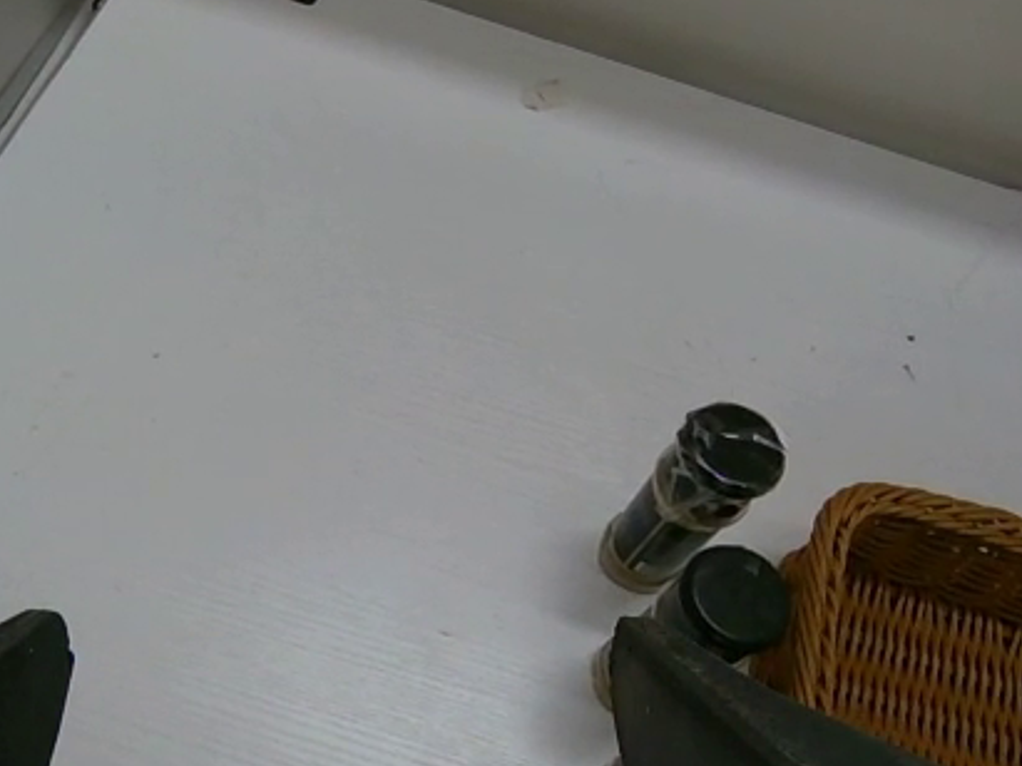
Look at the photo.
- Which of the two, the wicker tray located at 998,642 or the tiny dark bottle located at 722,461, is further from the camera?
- The wicker tray
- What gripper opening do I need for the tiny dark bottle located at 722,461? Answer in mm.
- 35 mm
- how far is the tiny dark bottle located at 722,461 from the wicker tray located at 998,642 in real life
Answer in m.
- 0.202 m
